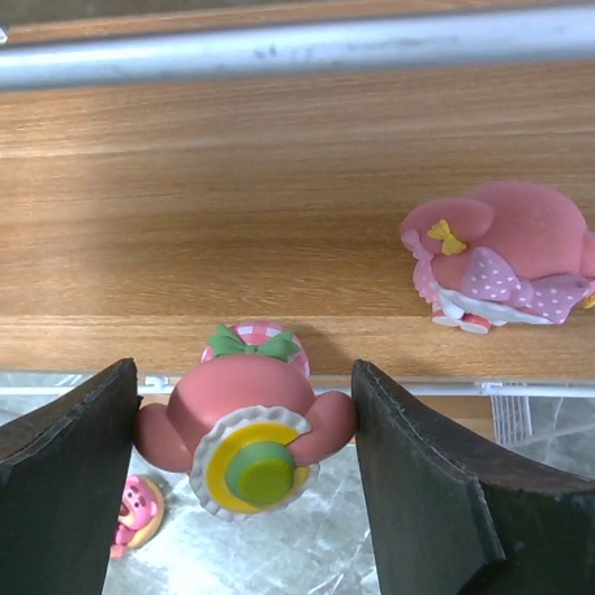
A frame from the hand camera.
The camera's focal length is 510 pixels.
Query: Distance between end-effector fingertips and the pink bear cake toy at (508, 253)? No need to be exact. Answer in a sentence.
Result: Distance from the claw tips to the pink bear cake toy at (508, 253) is estimated at 8 cm.
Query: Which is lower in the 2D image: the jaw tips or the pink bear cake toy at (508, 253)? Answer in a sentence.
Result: In the 2D image, the jaw tips appear lower than the pink bear cake toy at (508, 253).
